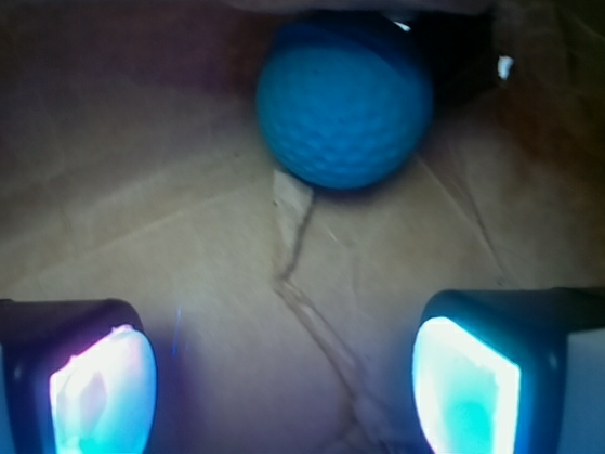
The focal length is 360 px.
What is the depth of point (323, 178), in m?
0.083
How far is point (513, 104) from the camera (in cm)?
8.5
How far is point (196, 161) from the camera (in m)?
0.097
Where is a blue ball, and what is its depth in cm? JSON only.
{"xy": [344, 90], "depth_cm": 7.0}
